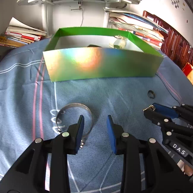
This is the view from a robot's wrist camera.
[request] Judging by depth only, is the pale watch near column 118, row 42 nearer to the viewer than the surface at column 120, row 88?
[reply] No.
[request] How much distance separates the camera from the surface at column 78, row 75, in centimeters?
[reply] About 18.1 cm.
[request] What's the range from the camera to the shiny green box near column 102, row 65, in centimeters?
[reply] 17.0 cm or so.
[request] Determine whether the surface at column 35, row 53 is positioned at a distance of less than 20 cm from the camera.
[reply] No.
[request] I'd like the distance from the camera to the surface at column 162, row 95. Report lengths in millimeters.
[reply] It's 194 mm away.
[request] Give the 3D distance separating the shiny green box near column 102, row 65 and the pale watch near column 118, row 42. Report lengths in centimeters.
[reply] Estimated: 16.3 cm.
